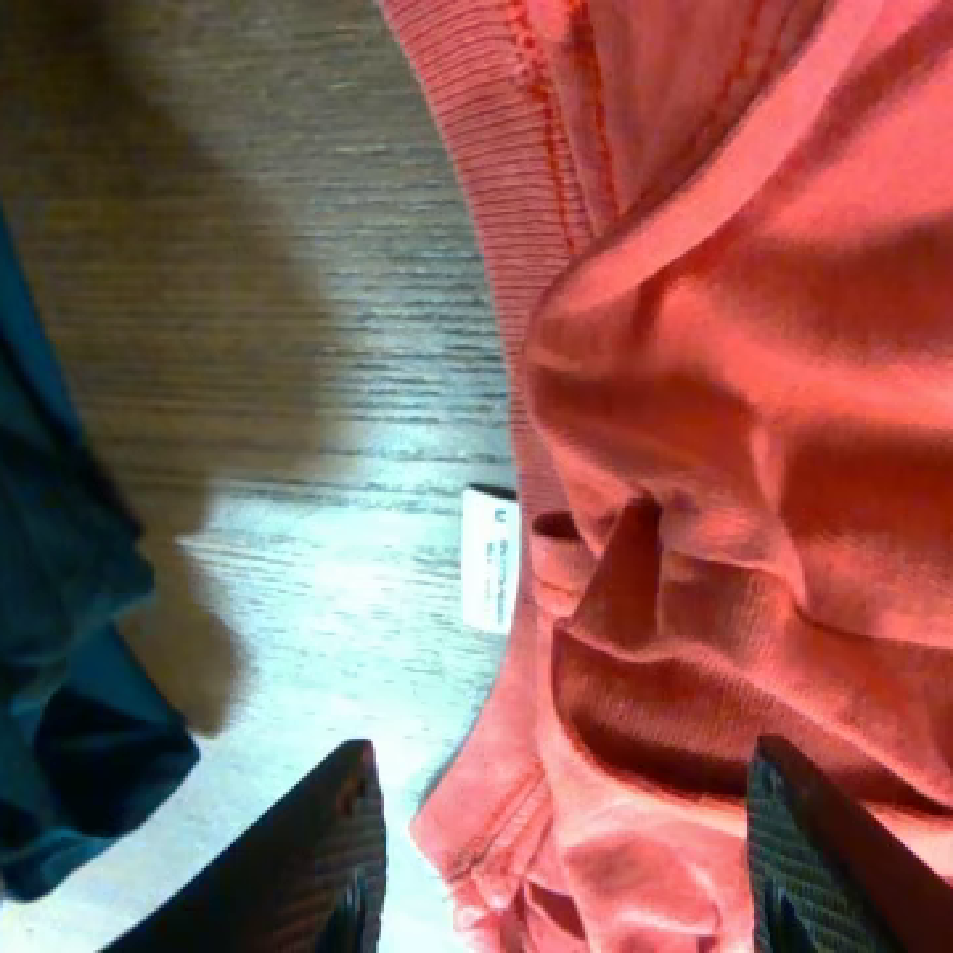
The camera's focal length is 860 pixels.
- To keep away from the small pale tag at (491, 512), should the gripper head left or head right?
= right
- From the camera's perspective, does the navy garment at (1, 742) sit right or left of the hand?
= left
